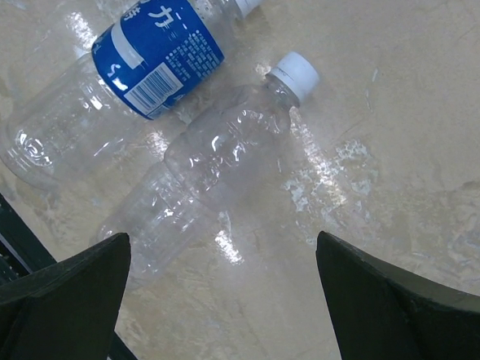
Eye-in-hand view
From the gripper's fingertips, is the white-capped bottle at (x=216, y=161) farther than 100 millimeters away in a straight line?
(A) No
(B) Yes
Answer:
A
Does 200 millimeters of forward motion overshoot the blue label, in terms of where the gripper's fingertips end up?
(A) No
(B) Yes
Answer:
B
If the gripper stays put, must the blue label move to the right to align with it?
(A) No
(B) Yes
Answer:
B
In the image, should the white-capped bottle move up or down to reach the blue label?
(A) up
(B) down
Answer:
A
